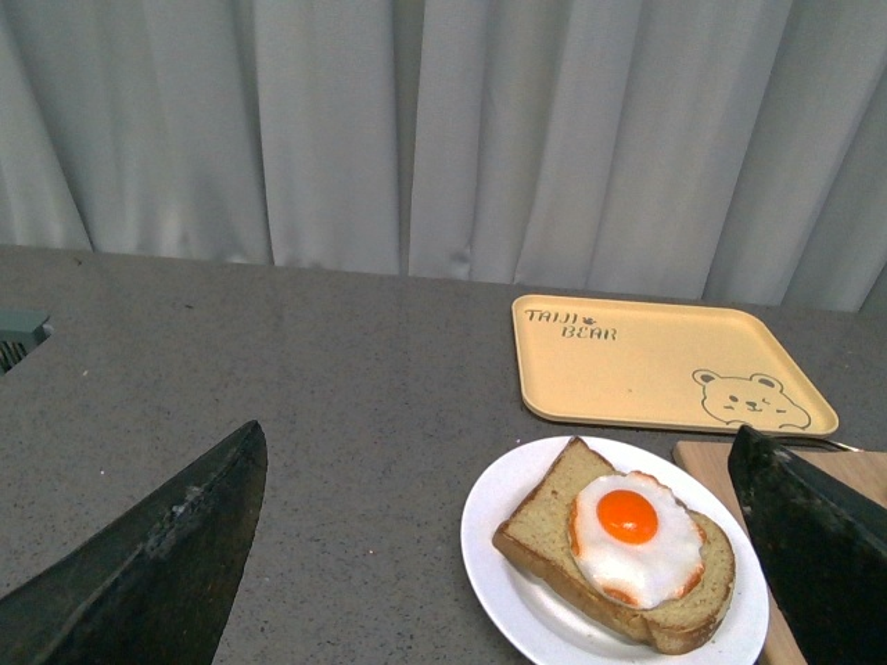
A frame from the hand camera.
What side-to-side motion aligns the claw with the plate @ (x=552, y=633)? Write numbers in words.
Fifty-five millimetres to the right
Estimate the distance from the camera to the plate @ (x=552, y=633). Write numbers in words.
Three hundred twenty-eight millimetres
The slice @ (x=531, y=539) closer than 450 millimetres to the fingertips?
Yes
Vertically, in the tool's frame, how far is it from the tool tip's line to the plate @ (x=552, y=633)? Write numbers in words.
Two hundred forty-eight millimetres down
